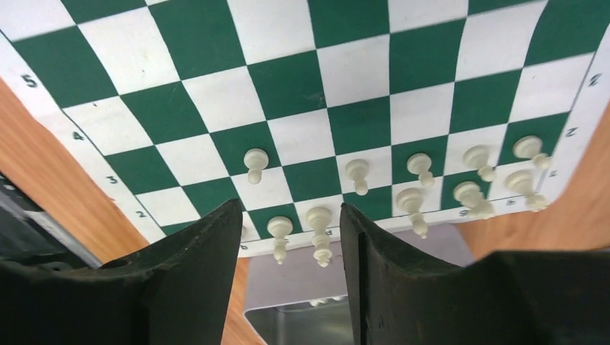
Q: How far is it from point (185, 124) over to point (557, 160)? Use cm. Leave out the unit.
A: 25.4
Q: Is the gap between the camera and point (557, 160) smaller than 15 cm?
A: no
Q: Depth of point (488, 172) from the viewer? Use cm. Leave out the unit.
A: 19.4
